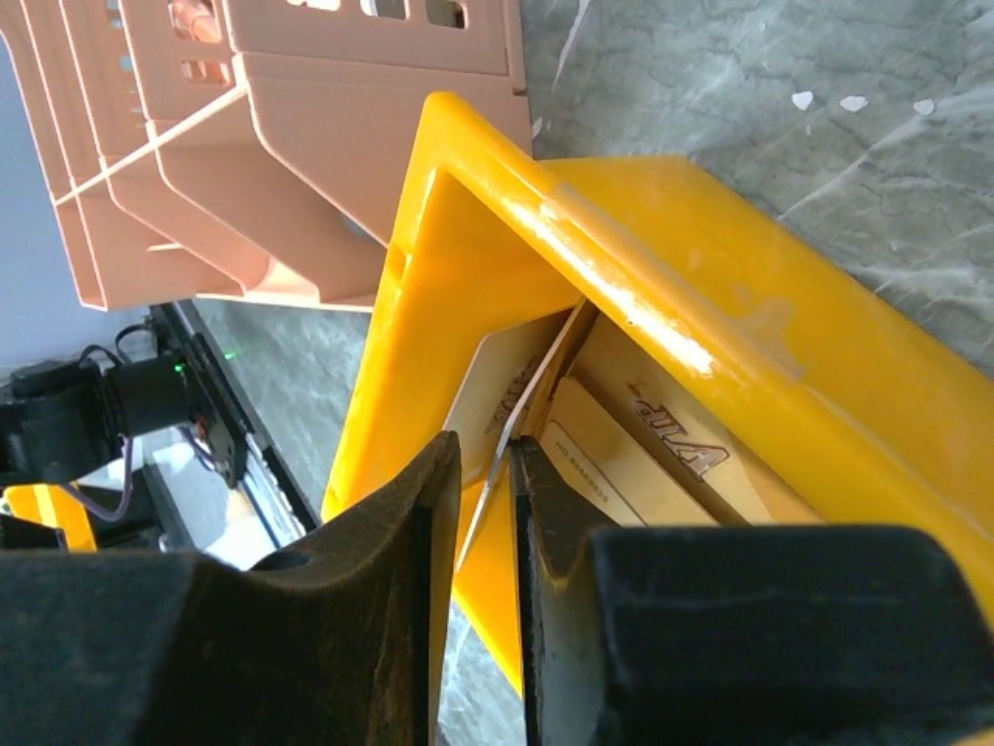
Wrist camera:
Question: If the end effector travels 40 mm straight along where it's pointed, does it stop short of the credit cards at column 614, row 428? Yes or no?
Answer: no

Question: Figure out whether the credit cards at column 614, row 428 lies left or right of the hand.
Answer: right

